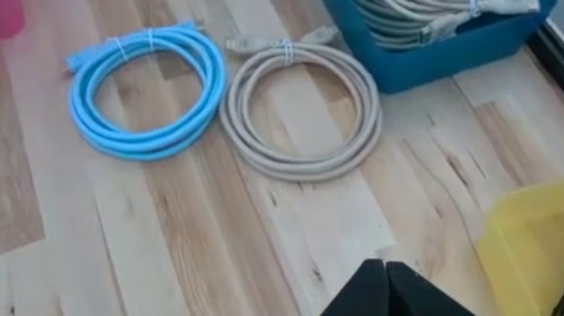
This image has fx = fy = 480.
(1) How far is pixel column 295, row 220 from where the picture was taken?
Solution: 40 centimeters
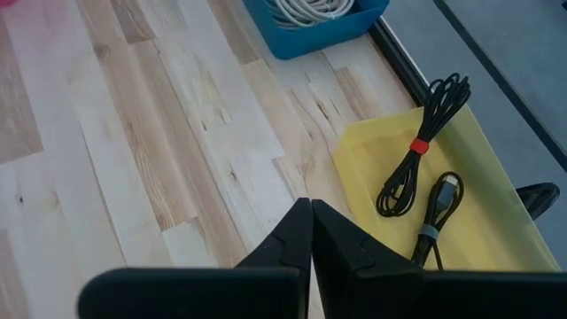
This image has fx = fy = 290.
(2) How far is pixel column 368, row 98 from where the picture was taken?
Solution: 44 centimeters
